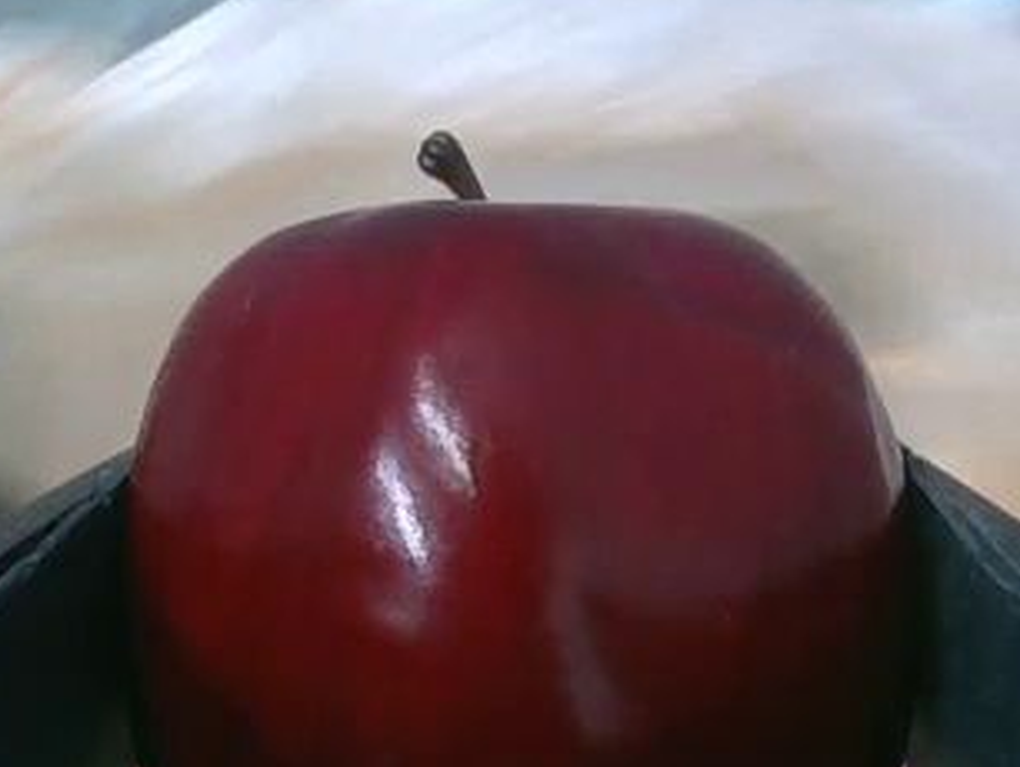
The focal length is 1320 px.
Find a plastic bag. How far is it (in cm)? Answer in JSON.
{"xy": [985, 191], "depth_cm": 37.6}
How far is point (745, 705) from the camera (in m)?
0.104
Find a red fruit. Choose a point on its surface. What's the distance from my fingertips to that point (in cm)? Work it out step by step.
Where the fingertips would meet: pixel (522, 484), depth ~ 14.9 cm
Red fruit: pixel (518, 491), depth ~ 10.0 cm
Ahead = object depth - fingertip depth = 10.0 - 14.9 = -4.9 cm
Right of the fingertips ~ 0.1 cm
Down from the fingertips ~ -0.6 cm
Straight-line distance = sqrt(ahead**2 + right**2 + down**2) = sqrt((-4.9)**2 + 0.1**2 + (-0.6)**2) = 4.9 cm
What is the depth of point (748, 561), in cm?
10.5
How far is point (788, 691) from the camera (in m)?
0.107
